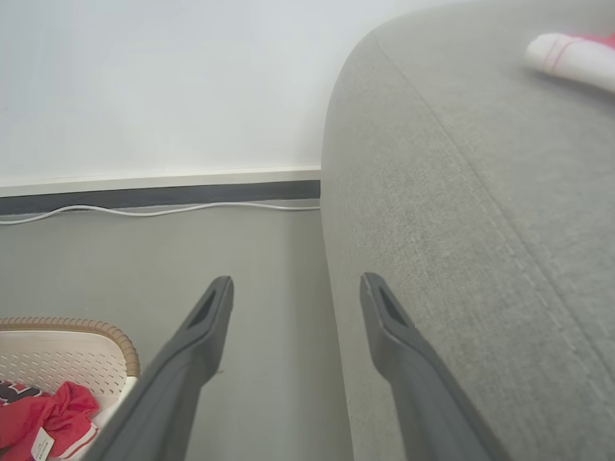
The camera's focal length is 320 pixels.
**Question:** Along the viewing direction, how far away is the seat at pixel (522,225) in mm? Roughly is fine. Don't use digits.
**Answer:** One hundred sixteen millimetres

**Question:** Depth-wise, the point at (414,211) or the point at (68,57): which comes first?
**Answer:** The point at (414,211)

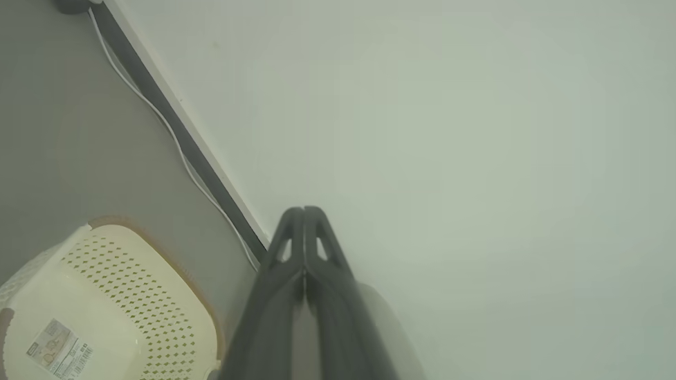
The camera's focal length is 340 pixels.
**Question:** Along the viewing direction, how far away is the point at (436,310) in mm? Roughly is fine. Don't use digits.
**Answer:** One thousand forty-nine millimetres

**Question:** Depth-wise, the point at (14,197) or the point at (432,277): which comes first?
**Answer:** The point at (14,197)

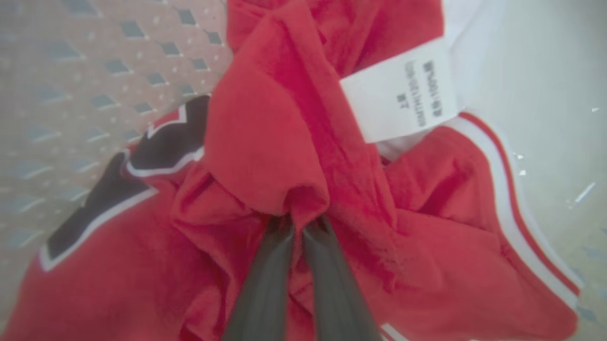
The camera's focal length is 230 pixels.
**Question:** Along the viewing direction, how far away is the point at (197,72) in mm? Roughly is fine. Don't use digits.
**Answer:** One hundred twenty-one millimetres

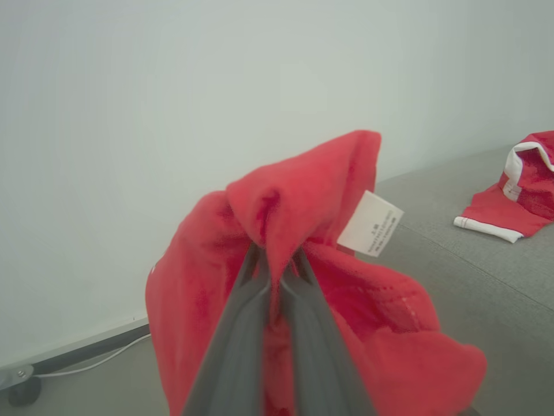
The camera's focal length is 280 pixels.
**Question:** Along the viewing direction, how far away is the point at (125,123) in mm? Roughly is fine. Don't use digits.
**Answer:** Five hundred thirty-seven millimetres

